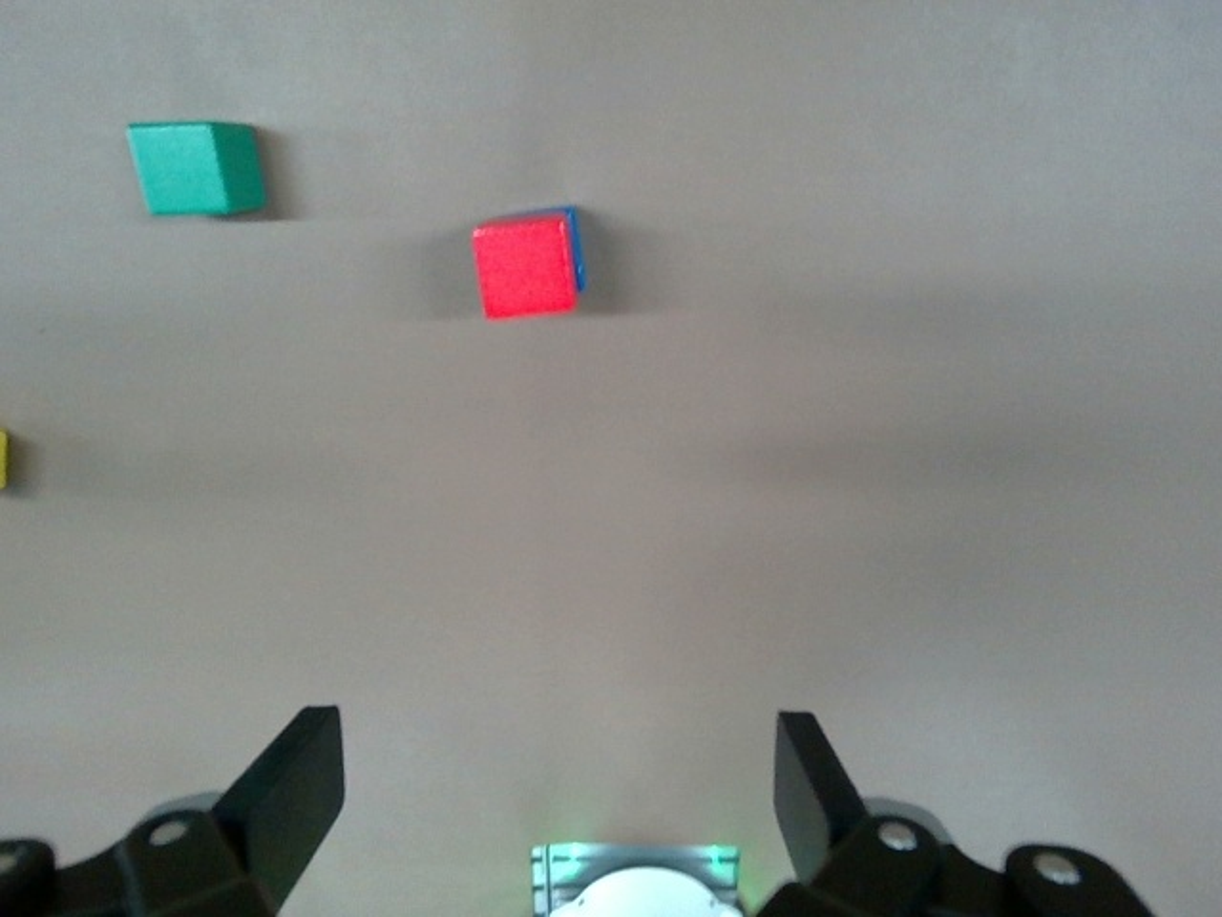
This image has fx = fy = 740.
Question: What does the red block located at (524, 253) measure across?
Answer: Roughly 0.053 meters.

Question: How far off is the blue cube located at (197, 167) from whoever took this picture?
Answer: Roughly 0.416 meters.

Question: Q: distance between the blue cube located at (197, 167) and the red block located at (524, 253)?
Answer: Roughly 0.197 meters.

